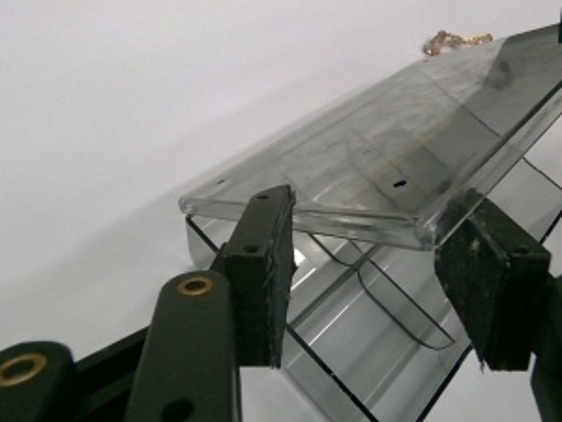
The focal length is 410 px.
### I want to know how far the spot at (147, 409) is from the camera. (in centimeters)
5.2

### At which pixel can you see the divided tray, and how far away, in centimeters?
(369, 338), 20.3 cm

